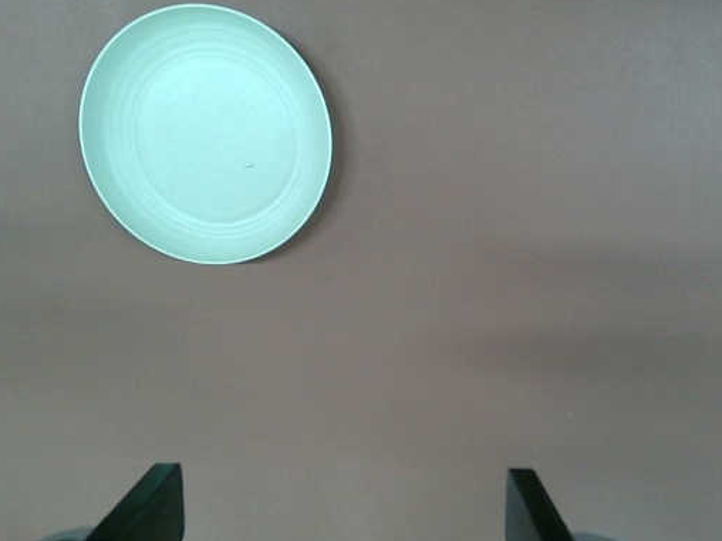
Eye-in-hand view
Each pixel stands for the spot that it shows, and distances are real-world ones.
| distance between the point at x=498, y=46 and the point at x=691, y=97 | 17.6 cm |
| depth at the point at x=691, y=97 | 46.8 cm |
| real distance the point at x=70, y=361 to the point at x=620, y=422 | 57.3 cm |
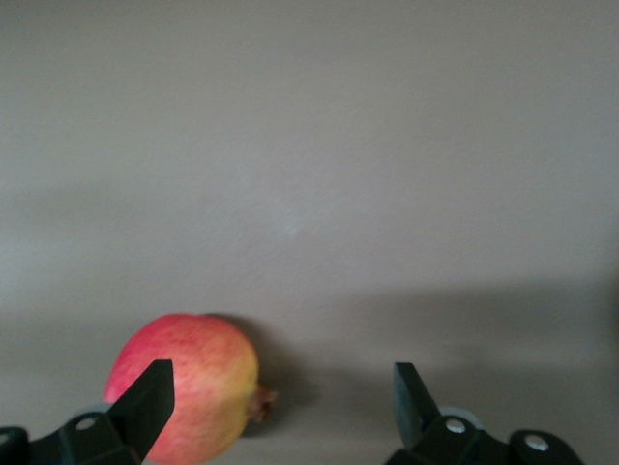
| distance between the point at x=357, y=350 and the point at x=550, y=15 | 22.4 cm |
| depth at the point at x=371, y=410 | 22.0 cm |
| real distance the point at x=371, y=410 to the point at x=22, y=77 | 34.7 cm |
